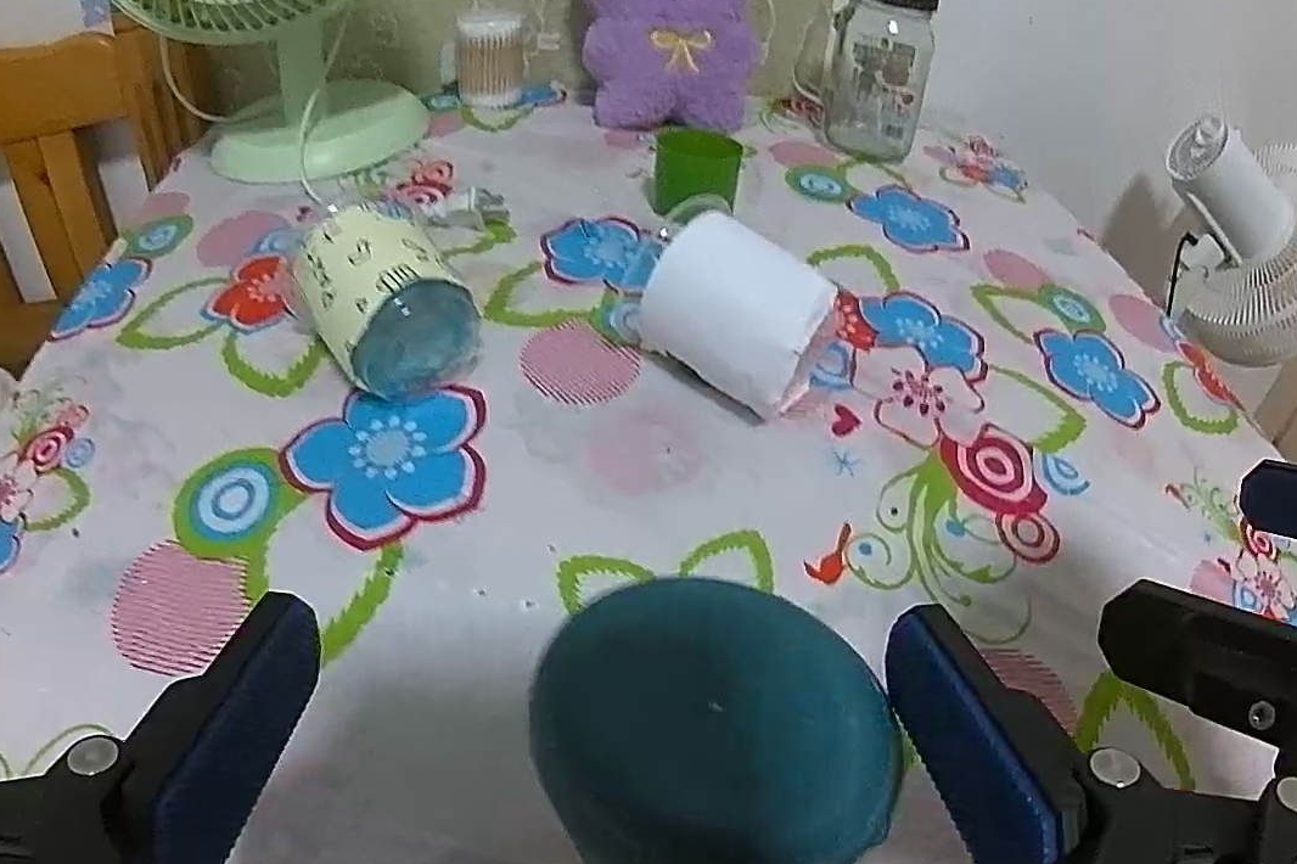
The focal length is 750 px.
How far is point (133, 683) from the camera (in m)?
0.20
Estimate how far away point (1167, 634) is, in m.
0.09
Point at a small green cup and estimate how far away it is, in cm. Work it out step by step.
Location: (695, 161)
Opposite edges: (655, 169), (739, 176)
Size in pixels = sqrt((739 - 655)**2 + (176 - 169)**2) = 84 px
True size ~ 4.9 cm
Depth = focal length * true size / size in pixels = 750 * 4.9 / 84 = 43.8 cm
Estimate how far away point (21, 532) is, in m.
0.24
